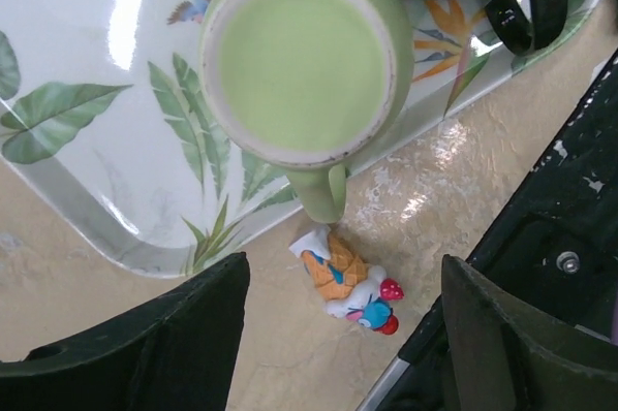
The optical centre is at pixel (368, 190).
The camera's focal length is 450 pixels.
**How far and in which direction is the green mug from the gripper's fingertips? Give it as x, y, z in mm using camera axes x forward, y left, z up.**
-25, 9, 66

